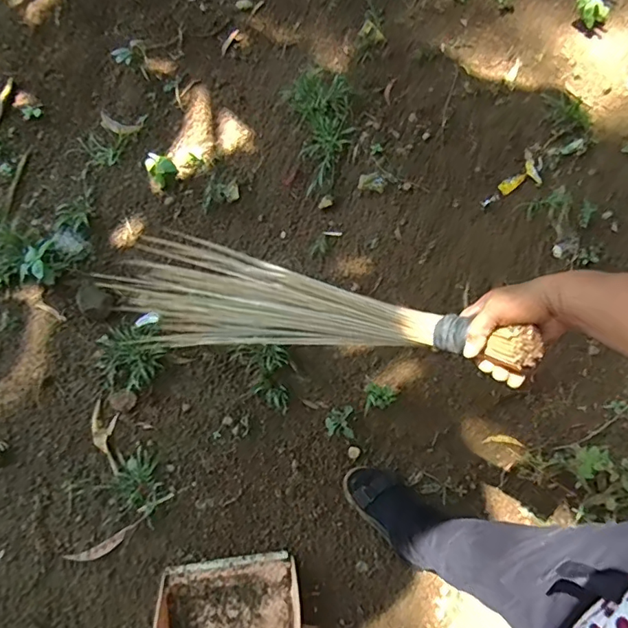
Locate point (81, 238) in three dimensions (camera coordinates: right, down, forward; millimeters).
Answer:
(-588, -190, 1249)

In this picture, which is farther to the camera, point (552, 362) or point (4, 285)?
point (4, 285)

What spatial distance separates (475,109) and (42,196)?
1.146 meters

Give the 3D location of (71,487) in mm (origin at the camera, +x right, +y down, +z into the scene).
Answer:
(-525, 376, 1072)

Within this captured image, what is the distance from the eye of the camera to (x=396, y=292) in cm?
116.2

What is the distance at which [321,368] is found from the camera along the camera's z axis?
1.153m

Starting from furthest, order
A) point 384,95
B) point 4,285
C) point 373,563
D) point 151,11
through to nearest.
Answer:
1. point 151,11
2. point 384,95
3. point 4,285
4. point 373,563

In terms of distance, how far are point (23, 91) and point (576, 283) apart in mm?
1573

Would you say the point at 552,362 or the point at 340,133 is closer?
the point at 552,362

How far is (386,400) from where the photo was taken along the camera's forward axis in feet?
3.505

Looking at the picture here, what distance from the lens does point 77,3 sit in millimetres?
1486

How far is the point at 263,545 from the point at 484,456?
20.38 inches

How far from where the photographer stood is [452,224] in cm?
118.8

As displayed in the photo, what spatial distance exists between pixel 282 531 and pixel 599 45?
1486 millimetres

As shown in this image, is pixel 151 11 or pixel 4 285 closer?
pixel 4 285

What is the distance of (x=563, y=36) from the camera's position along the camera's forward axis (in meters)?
1.352

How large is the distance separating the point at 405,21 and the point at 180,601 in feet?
5.130

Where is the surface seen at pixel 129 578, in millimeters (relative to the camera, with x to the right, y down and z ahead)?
(-381, 545, 1021)

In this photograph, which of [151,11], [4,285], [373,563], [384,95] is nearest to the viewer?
[373,563]

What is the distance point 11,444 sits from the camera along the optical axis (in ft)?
3.595

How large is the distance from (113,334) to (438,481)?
2.672 feet

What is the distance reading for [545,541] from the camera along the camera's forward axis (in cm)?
60.4

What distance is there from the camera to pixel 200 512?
106.9 centimetres
